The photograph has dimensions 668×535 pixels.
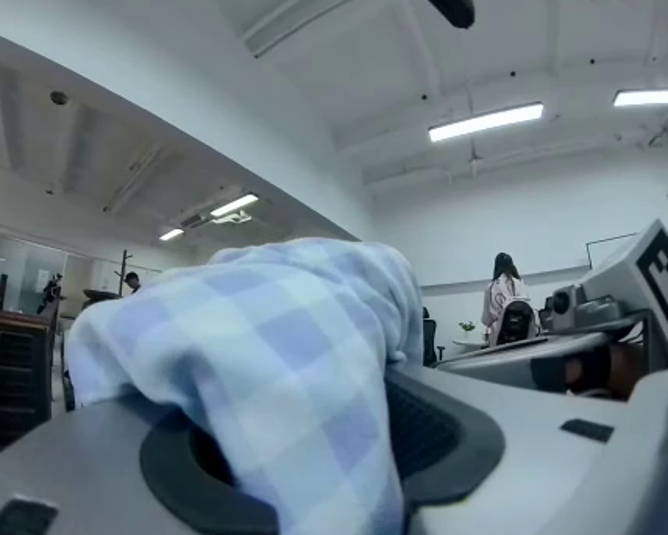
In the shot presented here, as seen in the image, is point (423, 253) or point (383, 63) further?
point (423, 253)

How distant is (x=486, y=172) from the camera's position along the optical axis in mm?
3125

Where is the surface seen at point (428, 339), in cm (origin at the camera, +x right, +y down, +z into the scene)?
(128.3, 98.3, 304.7)

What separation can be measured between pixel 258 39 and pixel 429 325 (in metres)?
3.80

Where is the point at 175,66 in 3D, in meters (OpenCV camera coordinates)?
(-0.988, -1.261, 0.995)

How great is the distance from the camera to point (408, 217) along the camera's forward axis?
141.30 inches

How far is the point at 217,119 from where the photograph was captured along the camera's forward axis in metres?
1.30

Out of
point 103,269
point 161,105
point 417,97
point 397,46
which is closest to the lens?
point 161,105

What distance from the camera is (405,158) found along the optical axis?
322.3 cm

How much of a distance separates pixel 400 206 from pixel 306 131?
200.5 centimetres

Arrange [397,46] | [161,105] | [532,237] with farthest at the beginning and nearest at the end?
[532,237], [397,46], [161,105]

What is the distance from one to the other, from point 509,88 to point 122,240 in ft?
24.28

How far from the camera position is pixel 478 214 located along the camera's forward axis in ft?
10.28

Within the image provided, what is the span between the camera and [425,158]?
124.83 inches

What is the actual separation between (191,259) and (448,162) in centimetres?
617.7

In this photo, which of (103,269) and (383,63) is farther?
(103,269)

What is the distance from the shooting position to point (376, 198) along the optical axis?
3857 mm

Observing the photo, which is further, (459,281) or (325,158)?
(459,281)

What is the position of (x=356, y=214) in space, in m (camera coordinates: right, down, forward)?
(0.316, -0.734, 3.190)

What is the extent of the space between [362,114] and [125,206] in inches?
211.66

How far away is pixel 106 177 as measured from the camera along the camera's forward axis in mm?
3116

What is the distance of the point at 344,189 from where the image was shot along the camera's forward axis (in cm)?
295.5

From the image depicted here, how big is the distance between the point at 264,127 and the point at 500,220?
3.28 m
